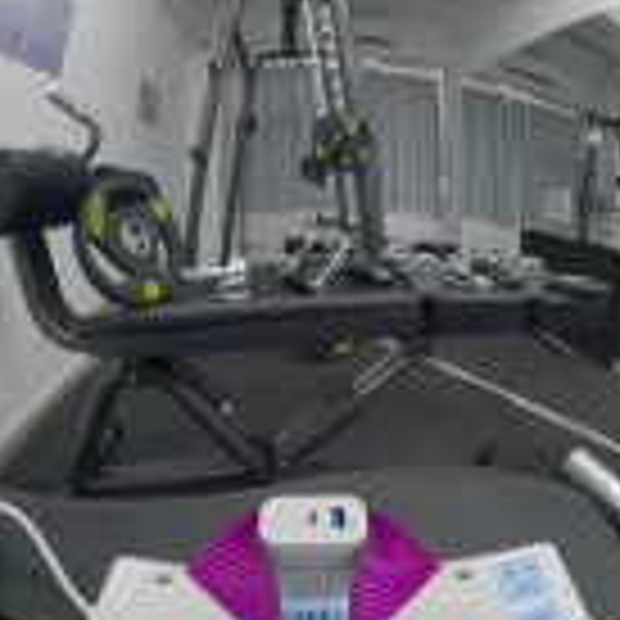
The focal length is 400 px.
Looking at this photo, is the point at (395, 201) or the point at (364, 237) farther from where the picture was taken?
The point at (395, 201).

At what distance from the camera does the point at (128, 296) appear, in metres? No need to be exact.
0.65 meters.

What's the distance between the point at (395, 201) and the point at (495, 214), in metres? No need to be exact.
1.34 meters.

